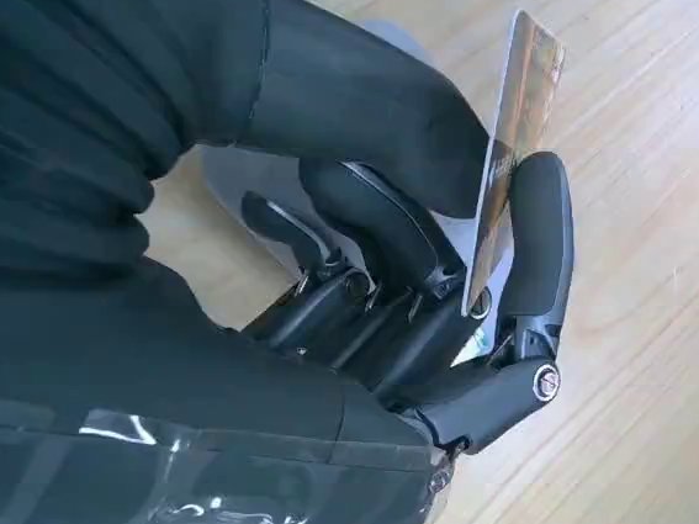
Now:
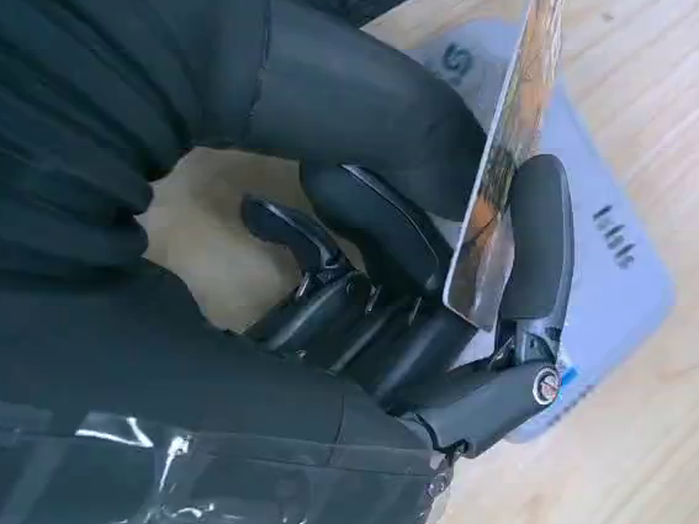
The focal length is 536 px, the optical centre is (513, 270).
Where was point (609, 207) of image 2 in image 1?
hidden
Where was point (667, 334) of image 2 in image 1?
[586, 292]
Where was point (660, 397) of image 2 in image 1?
[578, 349]
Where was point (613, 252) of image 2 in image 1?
hidden
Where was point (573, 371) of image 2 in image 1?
hidden
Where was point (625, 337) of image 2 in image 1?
hidden
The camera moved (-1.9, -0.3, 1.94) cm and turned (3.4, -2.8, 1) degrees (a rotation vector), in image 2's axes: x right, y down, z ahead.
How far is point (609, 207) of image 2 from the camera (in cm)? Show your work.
In image 1: hidden, so can't triangulate
Depth ≈ 20.3 cm
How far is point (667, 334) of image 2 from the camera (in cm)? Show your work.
In image 1: (586, 292)
Lens distortion: small
Corrected for the turn = (586, 292) rotated by (-3.4, 2.8, -1) degrees = (614, 323)
Shift in x = 614 − 667 = -53 px
Pixels from centre = 614 − 513 = 101 px
Depth = (focal length × move right − pixels from centre × move ahead) ÷ shift = (536 × (-1.9) − 101 × 1.94) ÷ (-53) = (-1018.4 − 195.94) ÷ (-53) = -1214.34 ÷ (-53) = 22.9 cm
